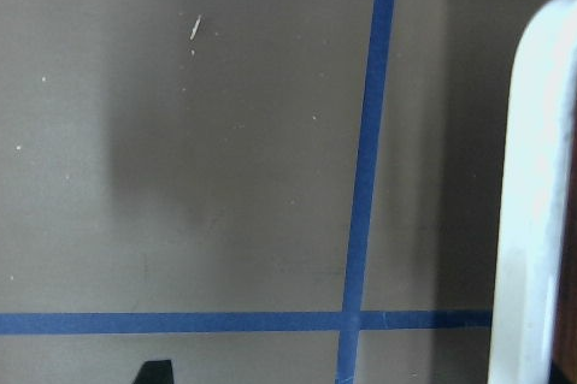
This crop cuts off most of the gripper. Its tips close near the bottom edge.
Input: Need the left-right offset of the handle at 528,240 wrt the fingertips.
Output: 44 millimetres to the right
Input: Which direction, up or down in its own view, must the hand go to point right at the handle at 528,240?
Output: up
